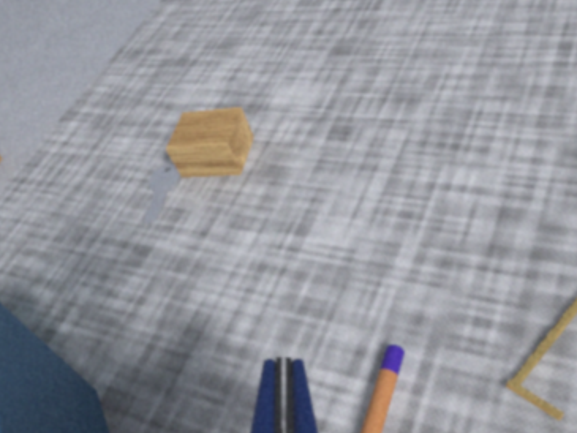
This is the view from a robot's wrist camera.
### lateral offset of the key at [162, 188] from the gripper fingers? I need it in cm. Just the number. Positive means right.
-6.9

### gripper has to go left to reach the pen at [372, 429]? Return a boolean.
False

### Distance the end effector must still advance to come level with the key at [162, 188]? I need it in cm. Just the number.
21.1

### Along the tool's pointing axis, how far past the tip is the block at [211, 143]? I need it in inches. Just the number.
7.8

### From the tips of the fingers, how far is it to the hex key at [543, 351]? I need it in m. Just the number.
0.125

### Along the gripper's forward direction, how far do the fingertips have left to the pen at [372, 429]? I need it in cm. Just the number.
6.3

